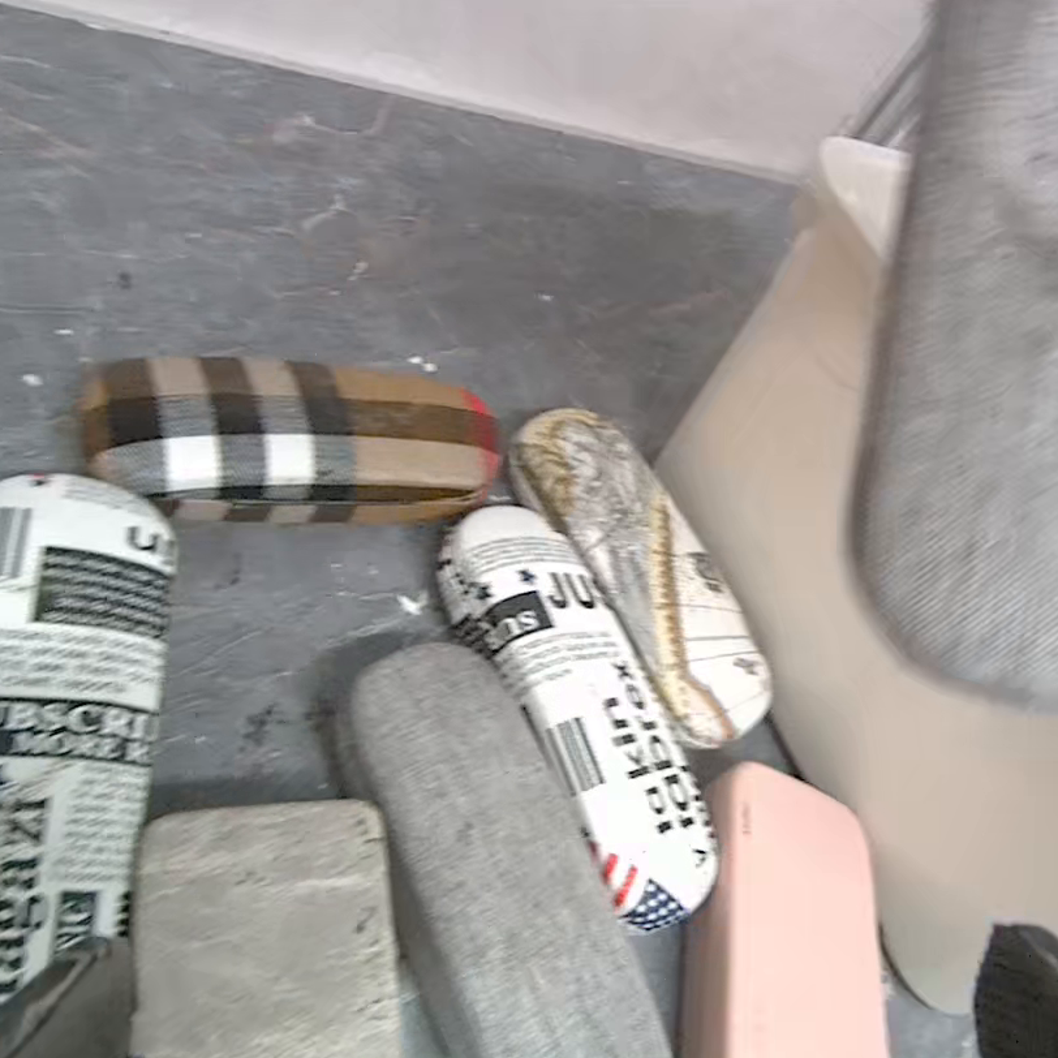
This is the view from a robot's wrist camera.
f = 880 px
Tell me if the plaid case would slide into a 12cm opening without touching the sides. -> yes
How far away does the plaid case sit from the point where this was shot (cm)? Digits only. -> 31.6
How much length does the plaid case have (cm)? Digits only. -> 15.7
